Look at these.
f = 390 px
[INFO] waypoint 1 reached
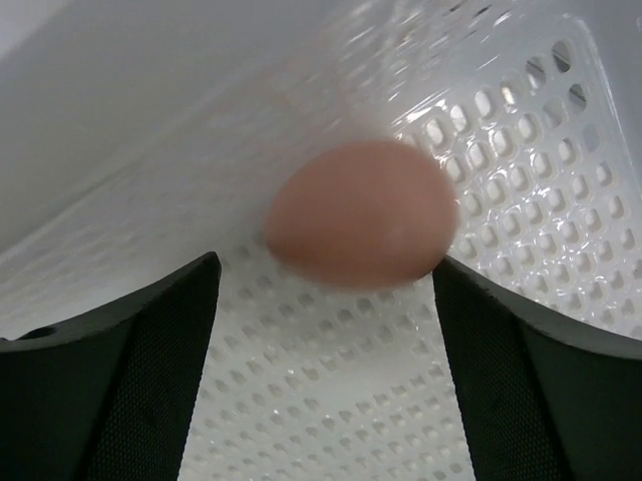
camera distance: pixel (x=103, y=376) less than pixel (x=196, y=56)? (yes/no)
Yes
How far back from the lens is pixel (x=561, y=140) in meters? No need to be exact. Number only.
0.14
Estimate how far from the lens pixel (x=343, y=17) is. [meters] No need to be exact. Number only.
0.13
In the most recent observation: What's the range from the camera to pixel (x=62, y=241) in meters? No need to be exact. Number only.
0.15
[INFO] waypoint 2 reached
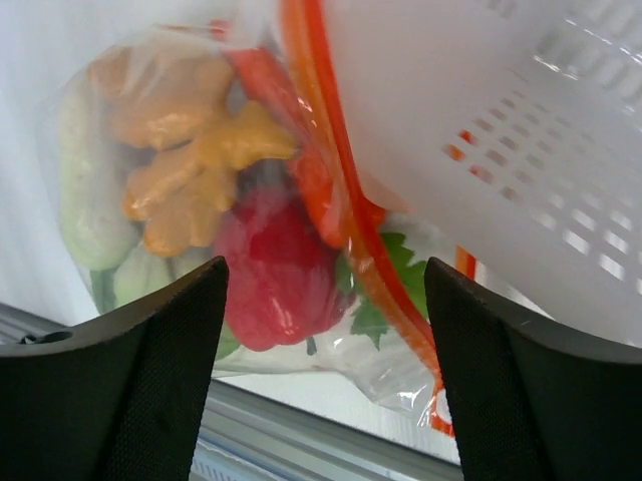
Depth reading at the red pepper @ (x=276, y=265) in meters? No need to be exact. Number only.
0.21
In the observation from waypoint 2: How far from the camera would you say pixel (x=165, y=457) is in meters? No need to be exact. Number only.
0.09
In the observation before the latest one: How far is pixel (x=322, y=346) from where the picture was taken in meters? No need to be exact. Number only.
0.18
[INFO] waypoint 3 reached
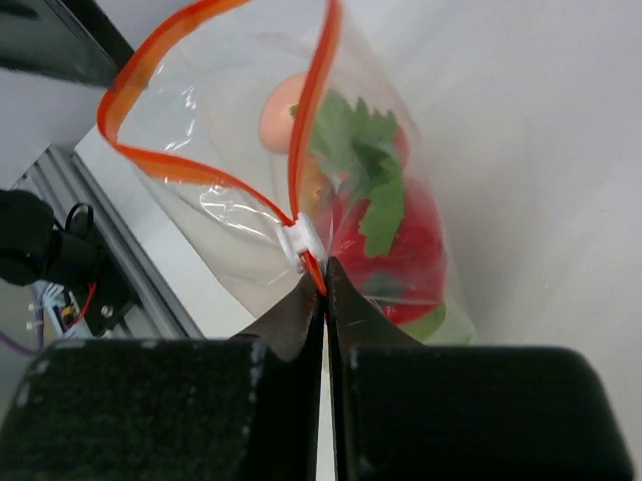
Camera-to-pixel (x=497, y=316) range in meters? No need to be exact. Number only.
0.32
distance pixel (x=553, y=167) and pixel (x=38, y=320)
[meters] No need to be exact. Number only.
0.65
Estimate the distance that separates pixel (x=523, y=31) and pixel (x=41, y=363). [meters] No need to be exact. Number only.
0.50
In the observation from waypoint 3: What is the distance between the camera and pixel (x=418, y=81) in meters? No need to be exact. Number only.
0.45
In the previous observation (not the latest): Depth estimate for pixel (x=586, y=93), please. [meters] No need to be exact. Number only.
0.18
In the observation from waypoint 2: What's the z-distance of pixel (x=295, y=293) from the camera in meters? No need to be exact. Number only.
0.22
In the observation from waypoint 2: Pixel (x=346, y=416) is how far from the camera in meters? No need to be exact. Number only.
0.32
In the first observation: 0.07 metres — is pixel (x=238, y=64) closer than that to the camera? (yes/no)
No
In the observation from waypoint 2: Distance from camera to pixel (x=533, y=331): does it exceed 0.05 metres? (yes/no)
Yes
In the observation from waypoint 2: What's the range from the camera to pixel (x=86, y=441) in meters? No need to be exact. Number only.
0.07
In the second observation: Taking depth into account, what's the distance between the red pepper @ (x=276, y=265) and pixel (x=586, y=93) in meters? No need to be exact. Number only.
0.17
